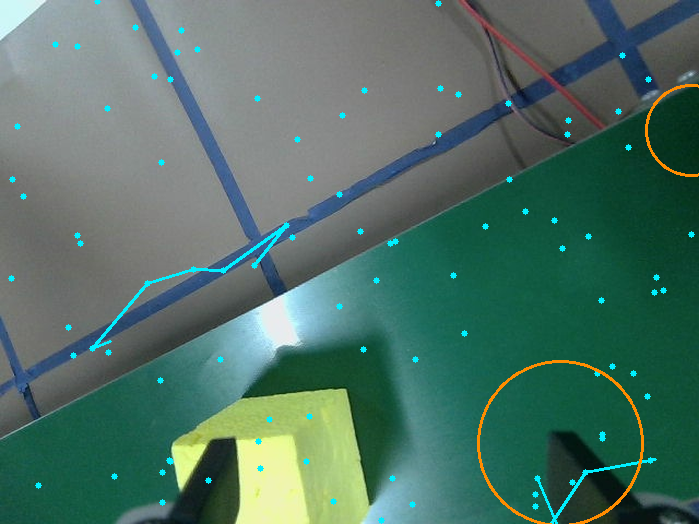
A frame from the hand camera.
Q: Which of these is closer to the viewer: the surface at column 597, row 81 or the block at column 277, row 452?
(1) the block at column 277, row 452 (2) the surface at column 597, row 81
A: (1)
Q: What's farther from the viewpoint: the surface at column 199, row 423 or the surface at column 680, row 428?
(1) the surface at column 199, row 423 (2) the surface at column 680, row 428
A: (1)
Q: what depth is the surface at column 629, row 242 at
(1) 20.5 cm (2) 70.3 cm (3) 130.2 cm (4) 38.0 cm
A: (1)
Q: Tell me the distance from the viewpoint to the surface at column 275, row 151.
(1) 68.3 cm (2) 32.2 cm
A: (2)
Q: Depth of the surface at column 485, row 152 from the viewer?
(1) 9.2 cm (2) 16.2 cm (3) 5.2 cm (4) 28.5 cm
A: (4)
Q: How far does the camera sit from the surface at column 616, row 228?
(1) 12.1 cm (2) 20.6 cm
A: (2)
